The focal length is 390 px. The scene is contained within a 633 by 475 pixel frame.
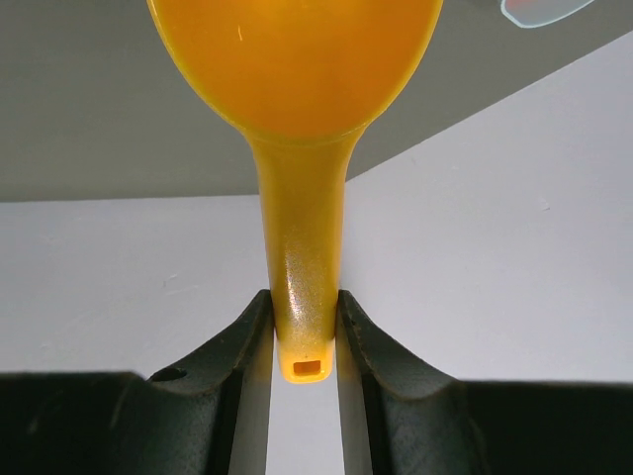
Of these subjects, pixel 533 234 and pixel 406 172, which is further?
pixel 406 172

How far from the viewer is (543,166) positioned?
54.8 centimetres

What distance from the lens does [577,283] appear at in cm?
53.6

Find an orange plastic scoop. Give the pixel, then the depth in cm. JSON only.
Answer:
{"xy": [298, 59], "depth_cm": 8.2}

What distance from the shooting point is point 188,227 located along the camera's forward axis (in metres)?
0.631

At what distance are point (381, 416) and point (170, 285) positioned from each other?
0.587 meters

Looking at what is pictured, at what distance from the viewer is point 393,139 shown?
1.998ft

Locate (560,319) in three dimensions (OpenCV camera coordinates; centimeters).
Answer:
(35.3, 11.3, 55.5)

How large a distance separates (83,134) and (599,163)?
60.3 centimetres

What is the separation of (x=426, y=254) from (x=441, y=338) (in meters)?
0.152

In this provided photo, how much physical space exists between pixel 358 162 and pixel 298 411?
450 millimetres

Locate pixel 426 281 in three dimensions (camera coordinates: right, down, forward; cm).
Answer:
(19.7, 7.3, 69.3)

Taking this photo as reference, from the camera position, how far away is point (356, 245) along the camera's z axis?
0.792m

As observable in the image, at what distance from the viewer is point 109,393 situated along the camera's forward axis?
33mm

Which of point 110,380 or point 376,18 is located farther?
point 376,18

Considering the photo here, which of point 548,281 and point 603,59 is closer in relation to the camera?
point 603,59

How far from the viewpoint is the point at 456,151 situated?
63.0cm

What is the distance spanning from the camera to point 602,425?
0.032m
